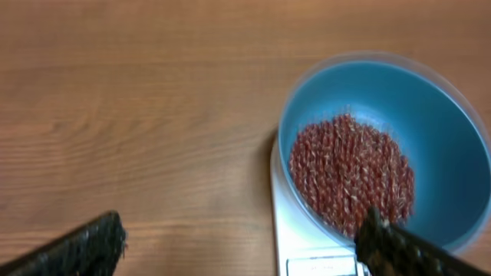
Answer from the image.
Question: Compute the distance along the gripper's forward axis from the finger tips to the scale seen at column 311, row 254. Say it as you would aloud.
Answer: Nine centimetres.

Question: Quick check: fingertips to the bowl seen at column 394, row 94, along the approach axis, how far? Say it as you would aloud.
Answer: Seventeen centimetres.

Question: What side-to-side motion aligns the claw with the bowl? Say it as you would aloud.
Answer: Right by fifteen centimetres.

Question: What's the horizontal offset of the scale from the tool tip in this view? Say it as you would aloud.
Answer: Right by six centimetres.

Question: According to the camera on the gripper, do we move up or down to point at the scale?
Answer: Down.

